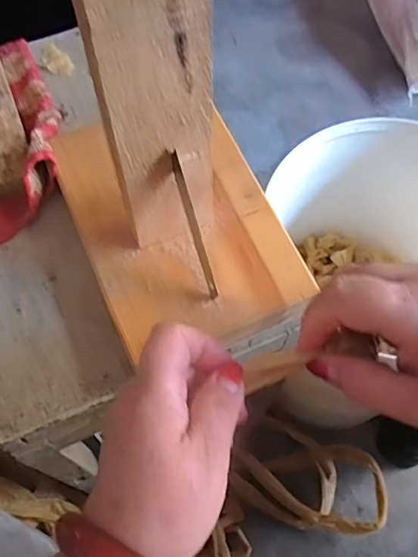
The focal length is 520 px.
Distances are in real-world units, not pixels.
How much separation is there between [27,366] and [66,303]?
0.054 m

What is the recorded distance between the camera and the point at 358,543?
0.722m

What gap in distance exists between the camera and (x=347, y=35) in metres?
1.256

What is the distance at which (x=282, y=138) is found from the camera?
3.671 ft

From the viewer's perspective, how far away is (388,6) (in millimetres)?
1156

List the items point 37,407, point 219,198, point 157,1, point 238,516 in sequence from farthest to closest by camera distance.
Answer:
point 238,516 > point 219,198 > point 37,407 > point 157,1

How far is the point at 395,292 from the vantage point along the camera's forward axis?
23.2 centimetres

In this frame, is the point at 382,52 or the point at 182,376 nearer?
the point at 182,376

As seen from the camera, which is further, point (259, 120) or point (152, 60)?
point (259, 120)

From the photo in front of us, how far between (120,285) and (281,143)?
0.823 metres

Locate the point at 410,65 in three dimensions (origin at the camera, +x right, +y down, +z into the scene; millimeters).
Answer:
(408, -421, 1121)

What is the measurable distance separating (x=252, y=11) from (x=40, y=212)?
39.38 inches

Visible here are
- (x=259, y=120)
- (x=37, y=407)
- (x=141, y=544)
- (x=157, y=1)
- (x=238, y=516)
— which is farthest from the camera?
(x=259, y=120)

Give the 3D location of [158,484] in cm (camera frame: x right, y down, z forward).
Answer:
(-2.1, 8.6, 21.0)

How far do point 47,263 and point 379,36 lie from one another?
3.505ft

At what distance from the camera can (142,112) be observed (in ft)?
0.943

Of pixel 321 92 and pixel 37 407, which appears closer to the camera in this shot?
pixel 37 407

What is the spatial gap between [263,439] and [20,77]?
21.46 inches

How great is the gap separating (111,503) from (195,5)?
222mm

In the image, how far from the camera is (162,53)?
26.5 cm

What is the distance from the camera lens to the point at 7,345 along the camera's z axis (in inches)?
14.89

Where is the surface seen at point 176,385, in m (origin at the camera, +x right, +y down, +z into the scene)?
(-0.015, 0.051, 0.241)

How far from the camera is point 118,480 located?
21.5 centimetres
